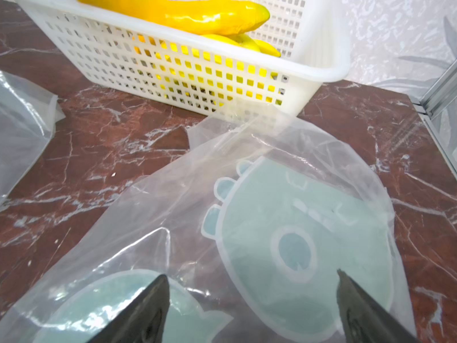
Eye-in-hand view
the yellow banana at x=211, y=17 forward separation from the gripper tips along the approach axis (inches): 8.1
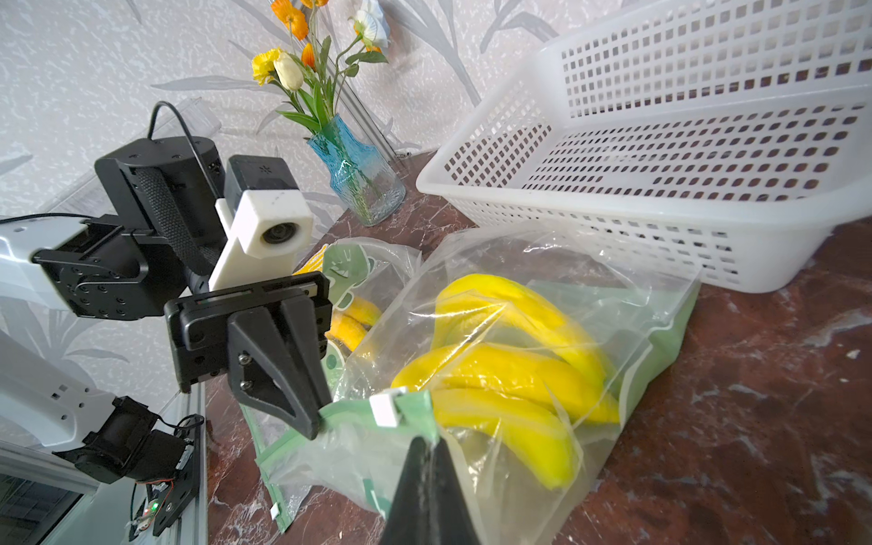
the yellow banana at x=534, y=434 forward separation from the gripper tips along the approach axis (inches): 2.0
